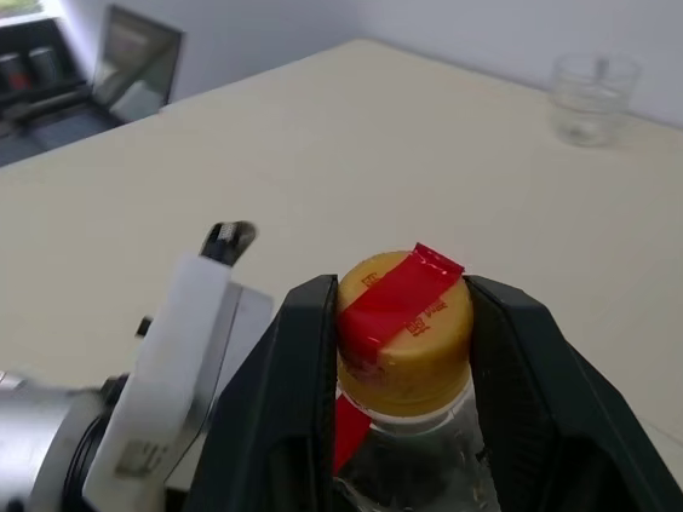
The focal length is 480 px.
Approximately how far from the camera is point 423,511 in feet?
0.357

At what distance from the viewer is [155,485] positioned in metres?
0.110

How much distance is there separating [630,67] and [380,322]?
1.789ft

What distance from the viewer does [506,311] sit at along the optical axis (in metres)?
0.077

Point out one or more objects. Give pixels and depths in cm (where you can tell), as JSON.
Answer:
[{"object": "yellow cap", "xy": [442, 344], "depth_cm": 8.3}, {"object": "bottle", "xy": [413, 461]}]

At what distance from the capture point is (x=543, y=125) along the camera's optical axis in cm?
54.8

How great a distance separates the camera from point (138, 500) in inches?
4.28

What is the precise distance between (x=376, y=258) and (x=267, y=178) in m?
0.419

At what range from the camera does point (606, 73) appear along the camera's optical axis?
1.637 feet

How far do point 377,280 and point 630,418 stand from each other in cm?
4.7

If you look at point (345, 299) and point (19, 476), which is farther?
point (19, 476)

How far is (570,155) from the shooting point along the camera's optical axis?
49.5 centimetres

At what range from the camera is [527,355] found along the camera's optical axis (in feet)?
0.223

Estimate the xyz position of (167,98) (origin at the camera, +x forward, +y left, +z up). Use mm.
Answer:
(848, 310, 282)

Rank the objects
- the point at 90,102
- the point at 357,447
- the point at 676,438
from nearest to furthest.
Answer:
the point at 357,447
the point at 676,438
the point at 90,102

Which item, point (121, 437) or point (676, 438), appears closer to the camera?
point (121, 437)

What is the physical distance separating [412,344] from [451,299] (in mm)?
13

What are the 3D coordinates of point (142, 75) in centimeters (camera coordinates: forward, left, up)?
(89.0, 37.4, 34.0)
